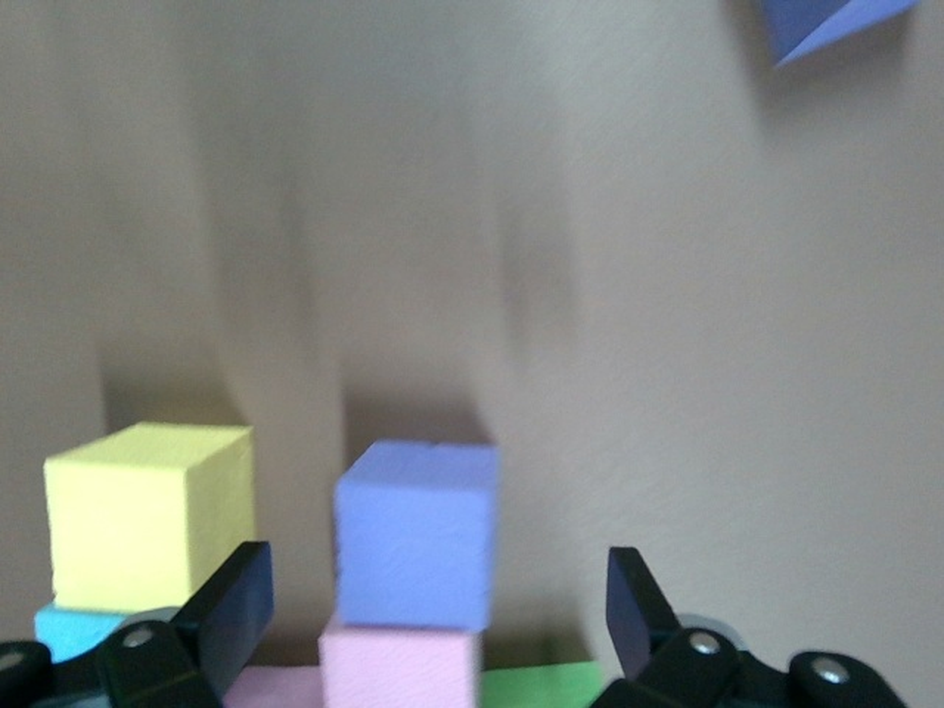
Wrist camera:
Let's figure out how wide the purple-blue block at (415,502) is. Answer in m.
0.061 m
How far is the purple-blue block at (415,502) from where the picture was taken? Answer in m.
0.215 m
